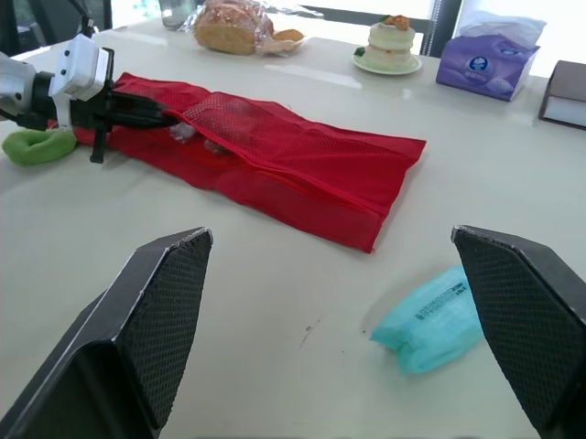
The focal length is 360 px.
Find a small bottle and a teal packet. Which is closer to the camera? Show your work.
Small bottle: pixel (176, 16), depth ≈ 74.9 cm
Teal packet: pixel (432, 328), depth ≈ 22.3 cm
Comparison: 22.3 < 74.9
Closer to the camera: teal packet
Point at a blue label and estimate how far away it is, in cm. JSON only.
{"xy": [479, 63], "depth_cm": 52.6}
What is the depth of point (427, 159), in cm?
40.3
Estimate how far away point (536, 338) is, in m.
0.068
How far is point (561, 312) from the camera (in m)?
0.061
